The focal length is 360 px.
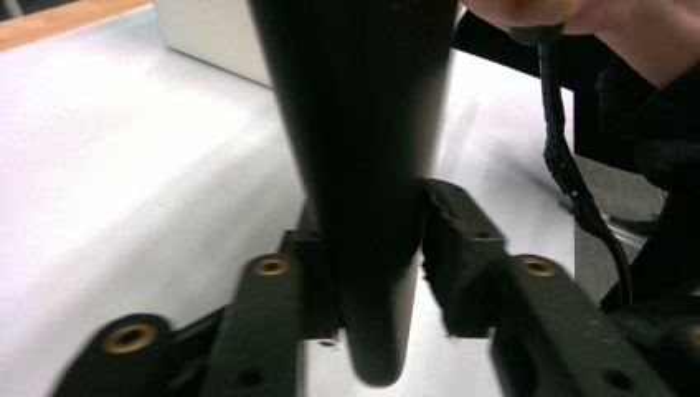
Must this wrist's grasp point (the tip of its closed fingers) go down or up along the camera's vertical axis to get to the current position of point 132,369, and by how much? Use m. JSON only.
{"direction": "down", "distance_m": 0.018}

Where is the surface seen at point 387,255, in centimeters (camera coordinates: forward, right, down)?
(8.3, 0.8, 1.3)

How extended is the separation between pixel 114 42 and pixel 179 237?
0.858 feet

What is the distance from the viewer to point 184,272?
20.1 centimetres

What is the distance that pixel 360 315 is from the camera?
0.298 ft

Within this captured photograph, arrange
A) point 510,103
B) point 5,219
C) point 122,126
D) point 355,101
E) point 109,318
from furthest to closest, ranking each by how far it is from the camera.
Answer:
1. point 510,103
2. point 122,126
3. point 5,219
4. point 109,318
5. point 355,101

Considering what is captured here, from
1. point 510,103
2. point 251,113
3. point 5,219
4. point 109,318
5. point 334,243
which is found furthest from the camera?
point 510,103

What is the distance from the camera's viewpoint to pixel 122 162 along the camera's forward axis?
0.25 m

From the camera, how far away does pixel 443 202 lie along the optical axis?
0.10 meters

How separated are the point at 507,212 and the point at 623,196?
58.45 inches

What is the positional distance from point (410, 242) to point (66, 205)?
0.23 metres

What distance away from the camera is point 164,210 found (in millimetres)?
227

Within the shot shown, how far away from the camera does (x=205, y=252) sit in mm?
212

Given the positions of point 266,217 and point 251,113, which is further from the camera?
point 251,113

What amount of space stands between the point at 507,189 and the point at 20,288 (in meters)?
0.32

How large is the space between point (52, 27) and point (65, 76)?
0.14 m

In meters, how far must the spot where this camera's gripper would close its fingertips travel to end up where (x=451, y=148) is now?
0.23

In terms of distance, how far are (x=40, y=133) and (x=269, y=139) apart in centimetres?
16.1

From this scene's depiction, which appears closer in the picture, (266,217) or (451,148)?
(266,217)

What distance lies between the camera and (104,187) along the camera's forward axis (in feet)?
0.76

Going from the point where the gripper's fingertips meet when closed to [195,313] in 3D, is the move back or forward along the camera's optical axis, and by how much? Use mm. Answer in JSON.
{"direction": "forward", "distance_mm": 73}

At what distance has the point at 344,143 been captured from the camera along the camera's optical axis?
0.06m

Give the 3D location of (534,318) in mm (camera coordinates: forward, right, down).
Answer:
(60, 31, 20)

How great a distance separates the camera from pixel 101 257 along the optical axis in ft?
0.65

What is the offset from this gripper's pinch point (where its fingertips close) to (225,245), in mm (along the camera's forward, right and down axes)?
(104, -85, 21)

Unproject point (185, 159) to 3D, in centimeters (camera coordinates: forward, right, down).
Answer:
(26.1, -12.0, -2.9)
